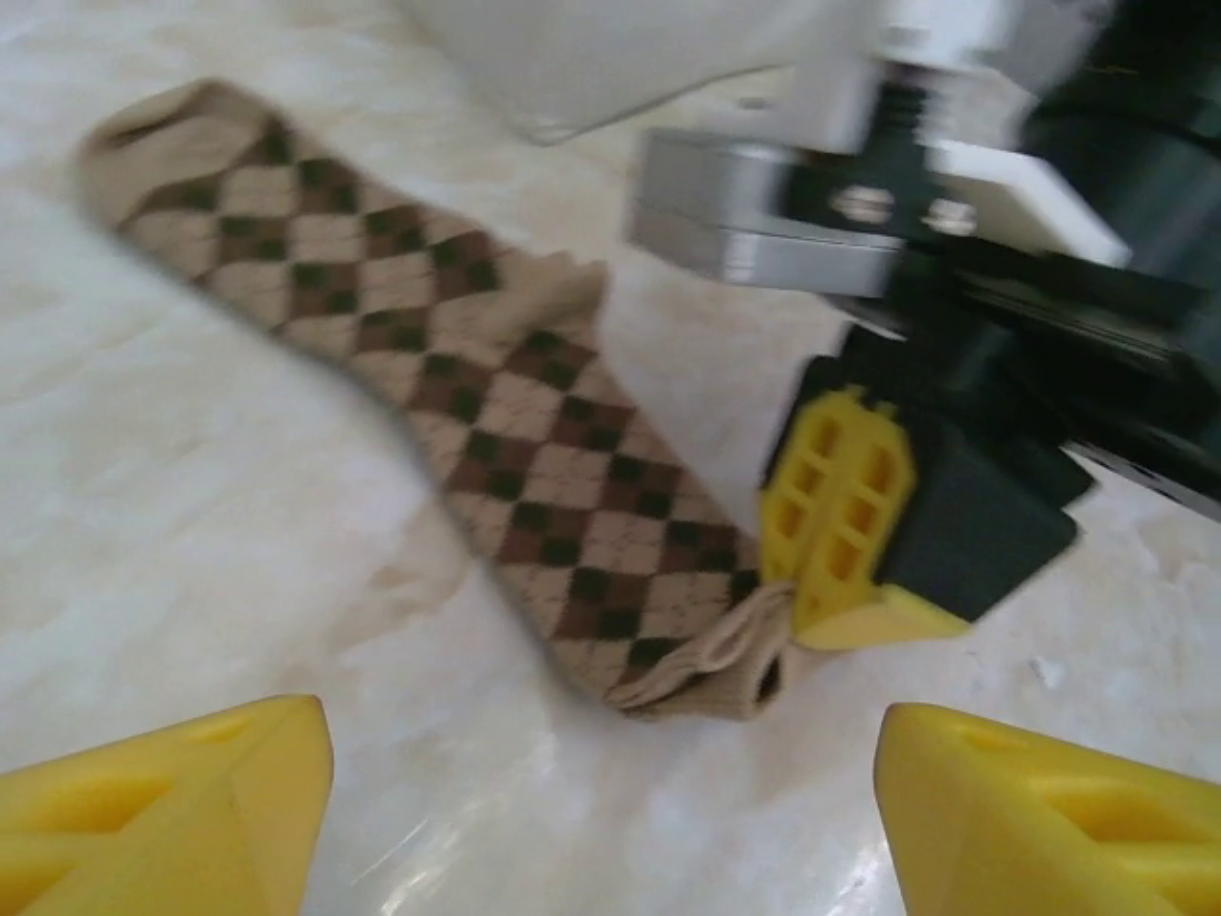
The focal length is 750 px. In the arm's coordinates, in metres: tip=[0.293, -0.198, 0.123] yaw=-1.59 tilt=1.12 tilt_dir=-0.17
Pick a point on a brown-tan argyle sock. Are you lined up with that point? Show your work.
Brown-tan argyle sock: at (464, 329)
Spot straight below the gripper: (466, 868)
Offset right in the image ≈ -0.022 m
Offset up in the image ≈ 0.162 m
Image right, in the arm's axes = (cos(yaw), sin(yaw)) = (cos(-1.59), sin(-1.59)) = (-0.019, -1.000)
Image up, in the arm's axes = (-sin(yaw), cos(yaw)) = (1.000, -0.019)
Move = offset right * image right + offset up * image up = -0.022 * (-0.019, -1.000) + 0.162 * (1.000, -0.019) = (0.162, 0.019) m
New position = tip + move = (0.293, -0.198) + (0.162, 0.019) = (0.455, -0.179) m
Length of the move = sqrt(0.162^2 + 0.019^2) = 0.163 m
Lined up (within 0.02 m)? 0.163 >= 0.02, so no
